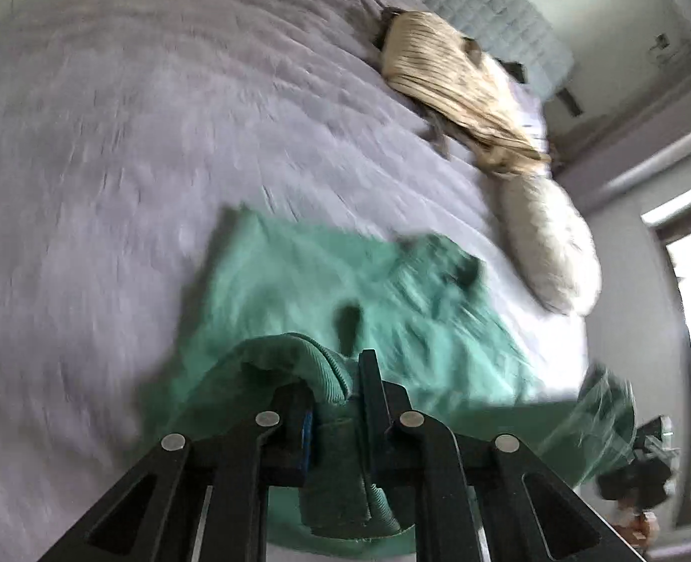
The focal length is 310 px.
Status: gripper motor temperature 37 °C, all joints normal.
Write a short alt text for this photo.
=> A black gripper holds part of a green garment above a greyish-purple bedspread.
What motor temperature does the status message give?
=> 37 °C
From this vantage point, how far off is the point @ (453,87) in mm?
=> 551 mm
Check: the green sweatshirt @ (317,288) nearer than 200 mm to camera?
=> no
Please tell me the depth of the white fluffy pillow @ (553,248) as seen from the camera. Report lengths in mm.
=> 515 mm
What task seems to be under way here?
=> A green garment is being handled on a bed, probably to fold it or spread it out.
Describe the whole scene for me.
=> A green garment lies on a bed with a greyish-purple cover, and a black gripper in the foreground has hold of part of it. Another gripper at the right edge seems to be holding the garment too. Toward the far end of the bed are a white fluffy pillow and a crumpled beige fabric item.
